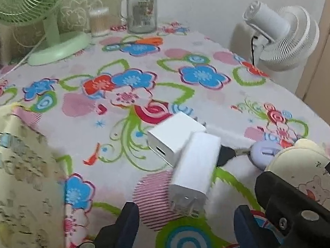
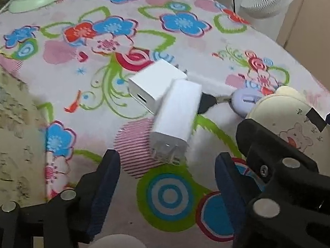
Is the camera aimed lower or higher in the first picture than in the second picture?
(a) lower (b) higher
b
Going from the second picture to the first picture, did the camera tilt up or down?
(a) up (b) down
a
